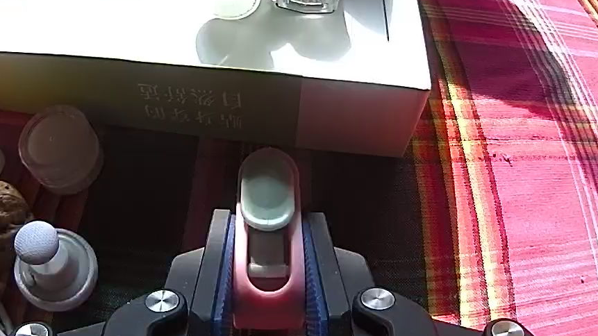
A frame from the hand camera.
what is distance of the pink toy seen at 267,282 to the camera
4 inches
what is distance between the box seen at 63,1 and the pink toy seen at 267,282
7 inches
